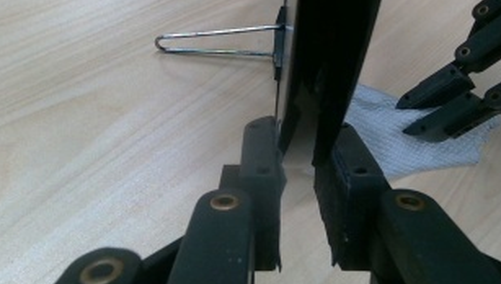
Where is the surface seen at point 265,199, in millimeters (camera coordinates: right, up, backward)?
(3, -13, -78)

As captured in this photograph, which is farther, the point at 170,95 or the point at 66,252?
the point at 170,95

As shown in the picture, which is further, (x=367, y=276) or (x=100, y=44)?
(x=100, y=44)

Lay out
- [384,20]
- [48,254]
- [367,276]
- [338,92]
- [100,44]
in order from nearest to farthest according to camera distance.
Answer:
[338,92] < [48,254] < [367,276] < [100,44] < [384,20]

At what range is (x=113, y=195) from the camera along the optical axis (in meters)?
0.170

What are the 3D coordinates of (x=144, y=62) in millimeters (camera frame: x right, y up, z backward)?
(-60, 45, -201)

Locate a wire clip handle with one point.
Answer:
[218,41]

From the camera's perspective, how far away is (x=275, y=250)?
0.081m

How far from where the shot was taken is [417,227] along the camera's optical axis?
63 mm

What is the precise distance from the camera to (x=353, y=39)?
0.055 metres

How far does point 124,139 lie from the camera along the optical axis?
7.13 inches

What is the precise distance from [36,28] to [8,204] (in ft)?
0.324

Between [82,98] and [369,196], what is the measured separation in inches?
6.37

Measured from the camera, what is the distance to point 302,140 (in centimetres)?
7.5

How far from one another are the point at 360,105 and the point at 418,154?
4.3 cm

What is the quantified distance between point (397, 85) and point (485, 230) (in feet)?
0.329

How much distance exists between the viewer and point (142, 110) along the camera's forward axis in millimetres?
189

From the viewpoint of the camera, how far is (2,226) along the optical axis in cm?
15.6
